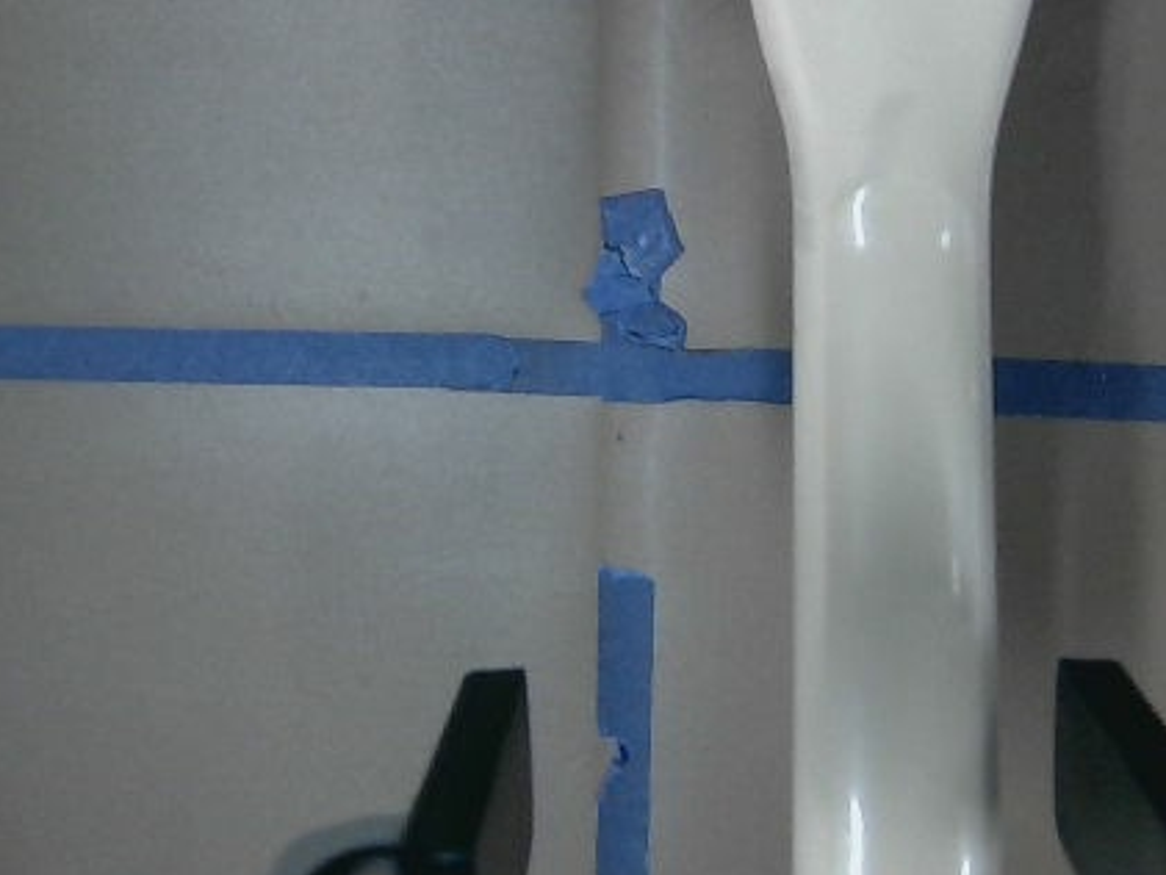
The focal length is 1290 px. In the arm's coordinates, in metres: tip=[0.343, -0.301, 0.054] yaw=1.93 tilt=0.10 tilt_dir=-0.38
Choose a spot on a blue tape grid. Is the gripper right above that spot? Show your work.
Blue tape grid: pixel (616, 372)
Going straight down, the gripper lands at: (787, 711)
Offset right in the picture ≈ -0.029 m
Offset up in the picture ≈ 0.029 m
Picture right, in the arm's axes = (cos(yaw), sin(yaw)) = (cos(1.93), sin(1.93)) = (-0.352, 0.936)
Picture up, in the arm's axes = (-sin(yaw), cos(yaw)) = (-0.936, -0.352)
Move = offset right * picture right + offset up * picture up = -0.029 * (-0.352, 0.936) + 0.029 * (-0.936, -0.352) = (-0.017, -0.037) m
Goal = tip + move = (0.343, -0.301) + (-0.017, -0.037) = (0.326, -0.338) m
Length of the move = sqrt((-0.017)^2 + (-0.037)^2) = 0.041 m
Lined up (within 0.02 m)? 0.041 >= 0.02, so no
